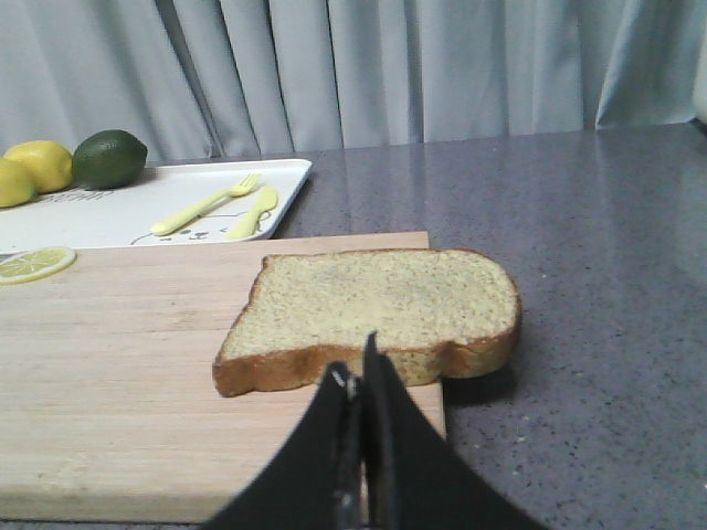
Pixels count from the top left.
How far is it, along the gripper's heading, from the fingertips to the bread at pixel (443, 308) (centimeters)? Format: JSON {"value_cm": 13.8}
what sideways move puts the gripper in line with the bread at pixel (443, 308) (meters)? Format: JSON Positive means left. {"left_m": -0.041}
